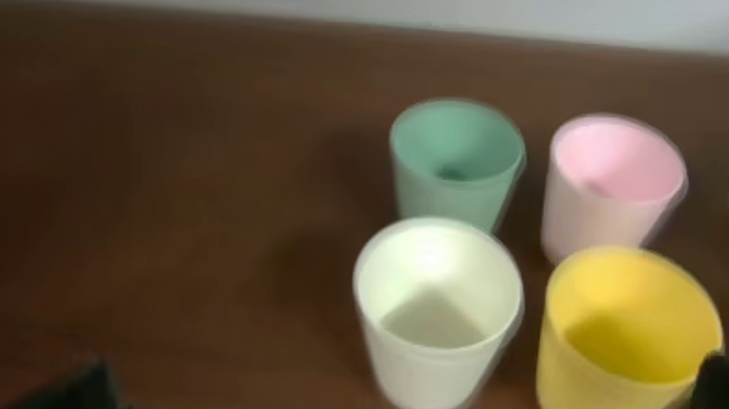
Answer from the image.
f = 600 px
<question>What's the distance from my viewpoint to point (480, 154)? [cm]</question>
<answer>Point (480, 154) sits about 38.2 cm away.</answer>
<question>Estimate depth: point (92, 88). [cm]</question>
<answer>Its depth is about 54.4 cm.</answer>
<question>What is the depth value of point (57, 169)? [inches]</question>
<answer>Somewhere near 18.4 in.</answer>
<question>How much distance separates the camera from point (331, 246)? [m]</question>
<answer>That's 0.407 m.</answer>
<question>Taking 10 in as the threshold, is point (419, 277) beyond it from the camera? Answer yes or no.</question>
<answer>yes</answer>
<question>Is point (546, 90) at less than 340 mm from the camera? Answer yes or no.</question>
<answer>no</answer>
